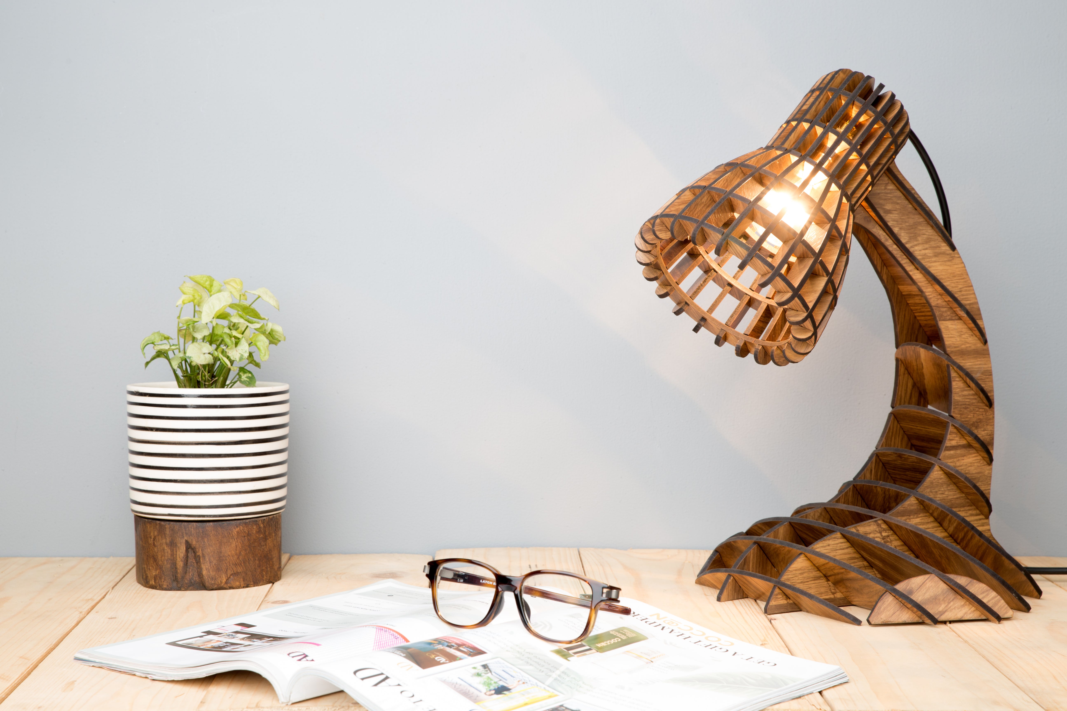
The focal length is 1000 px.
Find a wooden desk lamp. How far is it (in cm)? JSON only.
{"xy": [784, 308], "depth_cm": 67.2}
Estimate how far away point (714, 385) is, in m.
0.927
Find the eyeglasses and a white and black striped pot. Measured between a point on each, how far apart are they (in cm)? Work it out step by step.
Eyeglasses: pixel (529, 598), depth: about 70.3 cm
White and black striped pot: pixel (207, 451), depth: about 76.6 cm
Difference in the image plane: about 26.6 cm
Depth difference = 76.6 - 70.3 = 6.3 cm
Straight-line distance = sqrt(difference in the image plane^2 + depth difference^2) = sqrt(26.6^2 + 6.3^2) = 27.3 cm
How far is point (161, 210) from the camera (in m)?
0.901
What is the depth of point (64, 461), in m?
0.901
